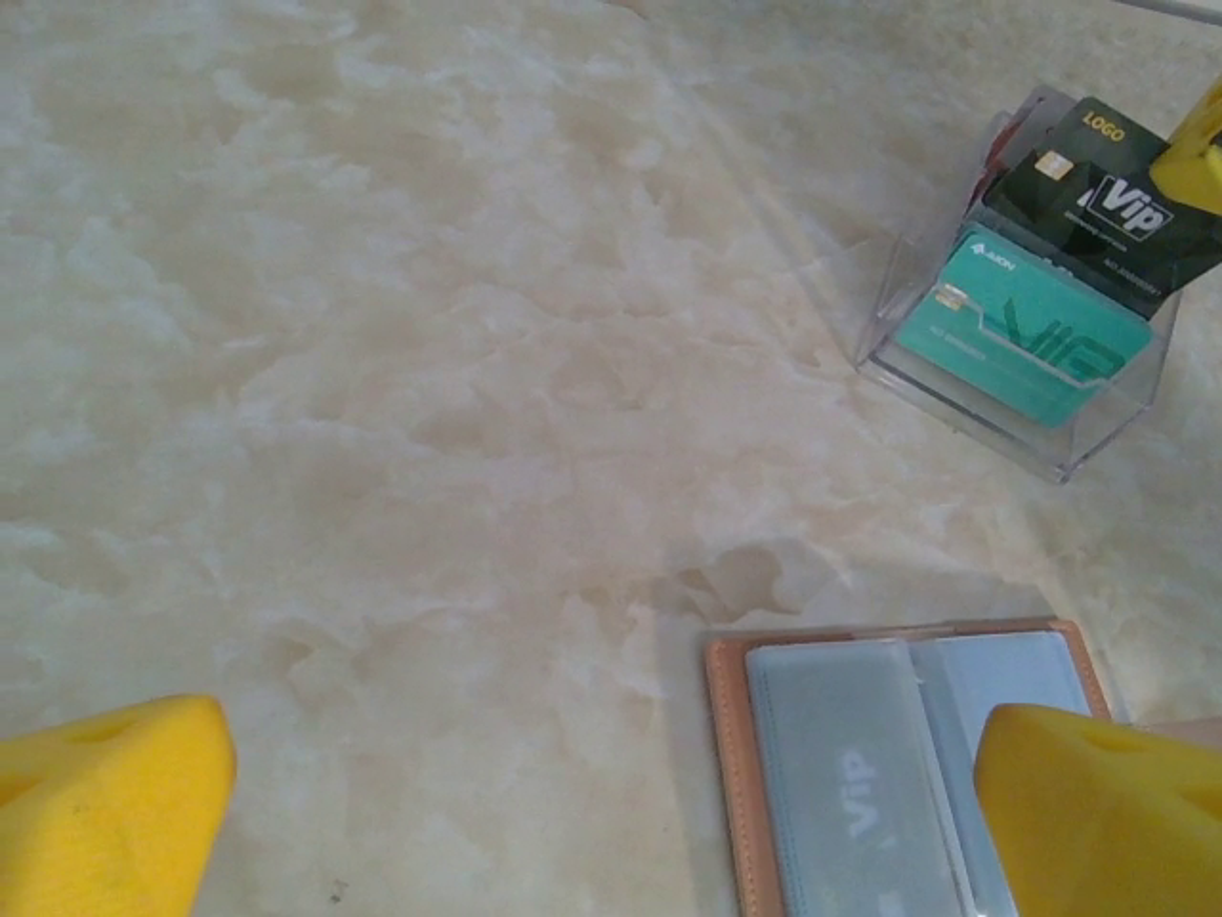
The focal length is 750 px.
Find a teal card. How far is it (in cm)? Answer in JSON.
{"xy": [1007, 323], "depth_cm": 31.0}
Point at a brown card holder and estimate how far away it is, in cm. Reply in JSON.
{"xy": [757, 874], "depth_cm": 22.3}
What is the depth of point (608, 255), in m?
0.316
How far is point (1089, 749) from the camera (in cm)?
7.6
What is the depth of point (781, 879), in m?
0.222
